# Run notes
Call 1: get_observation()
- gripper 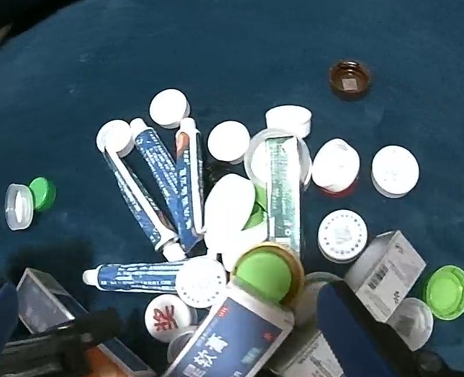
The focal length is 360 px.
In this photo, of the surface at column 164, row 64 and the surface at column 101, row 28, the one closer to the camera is the surface at column 164, row 64.
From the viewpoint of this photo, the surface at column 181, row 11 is 13.0 inches away.
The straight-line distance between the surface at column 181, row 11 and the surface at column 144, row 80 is 3.6 inches.
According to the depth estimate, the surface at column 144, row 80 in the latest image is 11.9 inches from the camera.
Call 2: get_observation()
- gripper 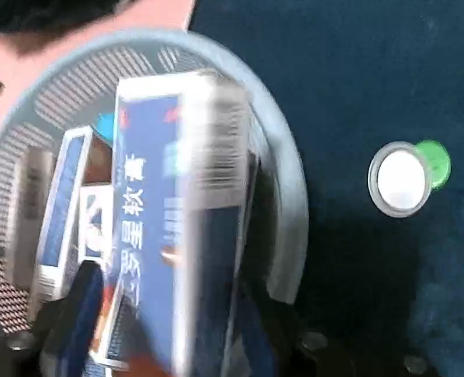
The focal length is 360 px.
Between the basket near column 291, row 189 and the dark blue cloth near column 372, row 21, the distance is 6.5 inches.
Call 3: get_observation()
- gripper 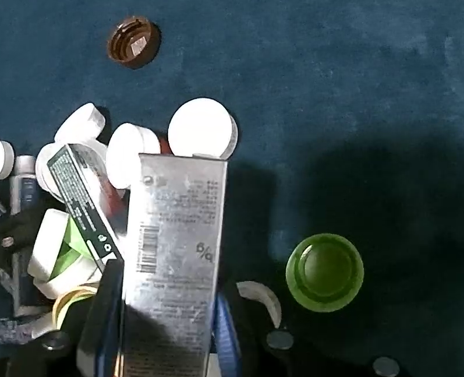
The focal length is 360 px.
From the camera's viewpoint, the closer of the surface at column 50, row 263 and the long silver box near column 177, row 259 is the long silver box near column 177, row 259.
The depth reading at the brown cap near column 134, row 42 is 7.5 inches.
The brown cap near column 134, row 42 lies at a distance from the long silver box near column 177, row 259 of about 5.7 inches.
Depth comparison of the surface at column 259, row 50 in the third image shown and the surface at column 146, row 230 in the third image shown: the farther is the surface at column 259, row 50 in the third image shown.
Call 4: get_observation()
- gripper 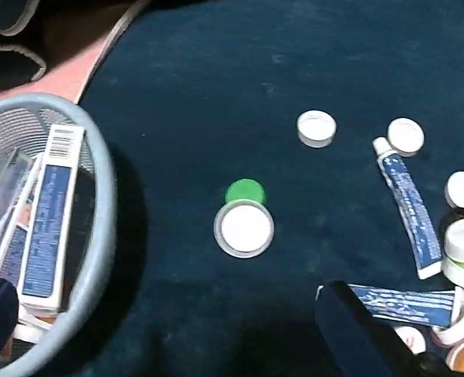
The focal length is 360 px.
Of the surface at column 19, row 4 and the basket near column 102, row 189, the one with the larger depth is the surface at column 19, row 4.
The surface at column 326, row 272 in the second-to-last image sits 5.5 inches from the camera.
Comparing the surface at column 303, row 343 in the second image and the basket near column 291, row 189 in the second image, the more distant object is the basket near column 291, row 189 in the second image.
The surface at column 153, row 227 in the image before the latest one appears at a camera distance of 4.1 inches.
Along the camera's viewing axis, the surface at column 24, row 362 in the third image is 2.5 inches out.
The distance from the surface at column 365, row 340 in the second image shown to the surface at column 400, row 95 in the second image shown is 5.9 inches.
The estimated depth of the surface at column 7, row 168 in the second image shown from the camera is 9.2 inches.
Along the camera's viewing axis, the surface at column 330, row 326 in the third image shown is 5.7 inches out.
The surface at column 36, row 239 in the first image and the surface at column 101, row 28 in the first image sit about 9.5 inches from each other.
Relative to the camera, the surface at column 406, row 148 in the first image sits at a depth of 8.8 inches.
